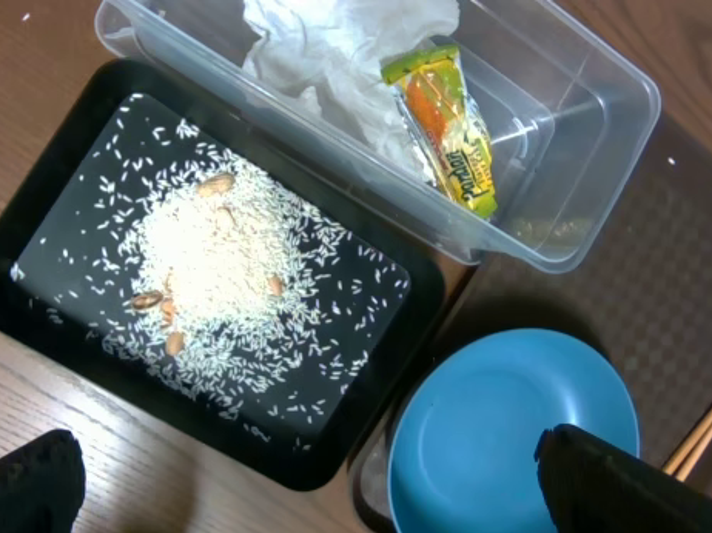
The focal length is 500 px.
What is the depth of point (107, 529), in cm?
36.3
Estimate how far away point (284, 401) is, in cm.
37.5
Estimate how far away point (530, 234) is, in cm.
34.3
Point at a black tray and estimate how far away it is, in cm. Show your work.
Position in the image: (17, 310)
Edge pixels: (33, 168), (392, 390)
Span in pixels = sqrt((392 - 33)^2 + (390 - 168)^2) = 422 px
Physical span: about 29.8 cm
Distance = focal length * physical span / span in pixels = 500 * 29.8 / 422 = 35.3 cm
